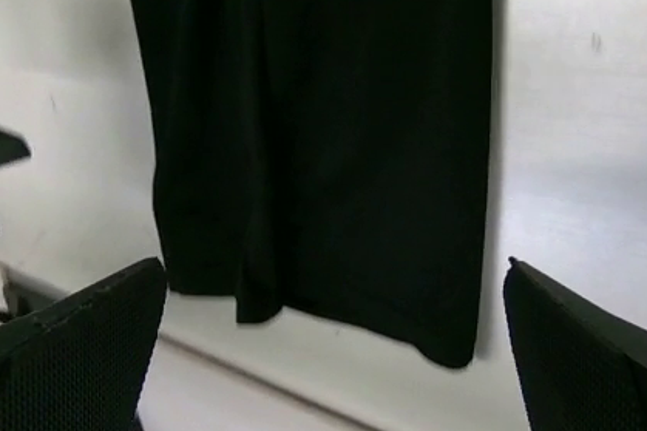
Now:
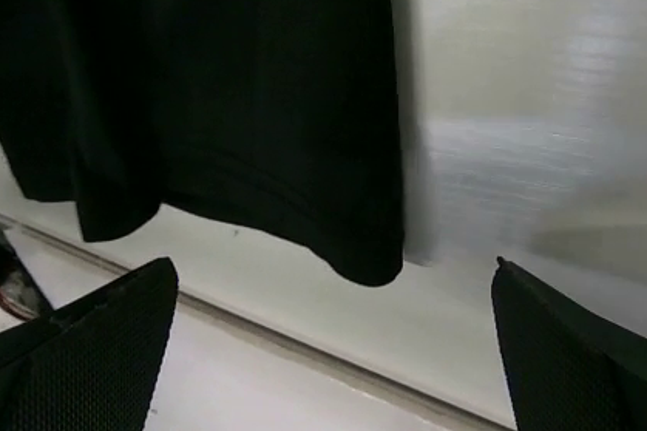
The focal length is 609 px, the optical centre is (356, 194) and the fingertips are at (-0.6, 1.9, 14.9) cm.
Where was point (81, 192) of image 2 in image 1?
[241, 288]
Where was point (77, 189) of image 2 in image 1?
[239, 286]
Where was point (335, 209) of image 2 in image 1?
[432, 311]
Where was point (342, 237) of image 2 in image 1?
[434, 332]
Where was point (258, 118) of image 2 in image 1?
[384, 246]
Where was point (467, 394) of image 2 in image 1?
out of view
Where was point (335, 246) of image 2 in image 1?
[428, 339]
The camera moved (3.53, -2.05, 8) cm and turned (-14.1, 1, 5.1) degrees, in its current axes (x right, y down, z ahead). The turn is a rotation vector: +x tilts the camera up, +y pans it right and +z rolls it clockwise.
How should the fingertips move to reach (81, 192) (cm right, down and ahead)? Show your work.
Same point in image 1: (241, 288)
Lens distortion: small
Without the rotation = (241, 288) rotated by (14.1, -1, -5.1) degrees = (233, 148)
Shift in x = 233 − 81 = 152 px
Pixels from centre = 233 − 356 = -123 px
Depth = (focal length × move right − pixels from centre × move ahead) ÷ shift = (609 × 3.53 − (-123) × 8) ÷ 152 = (2149.77 − (-984)) ÷ 152 = 3133.77 ÷ 152 = 20.6 cm
Right of the camera = (x − centre x) × depth ÷ focal length = (81 − 356) × 20.6 ÷ 609 = -9.3 cm
Down from the camera = (y − centre y) × depth ÷ focal length = (192 − 194) × 20.6 ÷ 609 = -0.1 cm
Offset = (right, down, depth) − fingertips = (-9.3, -0.1, 20.6) − (-0.6, 1.9, 14.9) = (-8.7, -2.0, 5.7) cm
Between the fingers? no
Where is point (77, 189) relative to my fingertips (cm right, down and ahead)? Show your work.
Same point in image 1: (239, 286)
Lens distortion: small
Without the rotation = (239, 286) rotated by (14.1, -1, -5.1) degrees = (231, 146)
Shift in x = 231 − 77 = 154 px
Pixels from centre = 231 − 356 = -125 px
Depth = (focal length × move right − pixels from centre × move ahead) ÷ shift = (609 × 3.53 − (-125) × 8) ÷ 154 = (2149.77 − (-1000)) ÷ 154 = 3149.77 ÷ 154 = 20.5 cm
Right of the camera = (x − centre x) × depth ÷ focal length = (77 − 356) × 20.5 ÷ 609 = -9.4 cm
Down from the camera = (y − centre y) × depth ÷ focal length = (189 − 194) × 20.5 ÷ 609 = -0.2 cm
Offset = (right, down, depth) − fingertips = (-9.4, -0.2, 20.5) − (-0.6, 1.9, 14.9) = (-8.8, -2.1, 5.6) cm
Between the fingers? no
